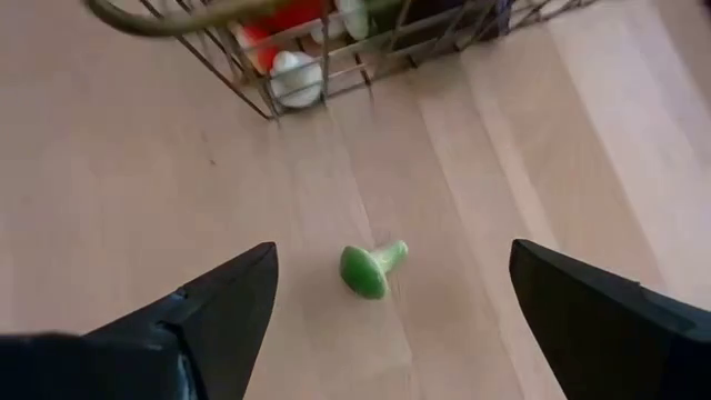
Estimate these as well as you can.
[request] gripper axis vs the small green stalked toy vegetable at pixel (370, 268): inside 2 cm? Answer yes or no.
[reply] no
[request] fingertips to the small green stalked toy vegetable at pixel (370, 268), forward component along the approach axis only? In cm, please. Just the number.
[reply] 5.3
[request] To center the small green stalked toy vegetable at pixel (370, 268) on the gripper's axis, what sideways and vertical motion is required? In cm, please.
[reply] left by 0.3; down by 3.4
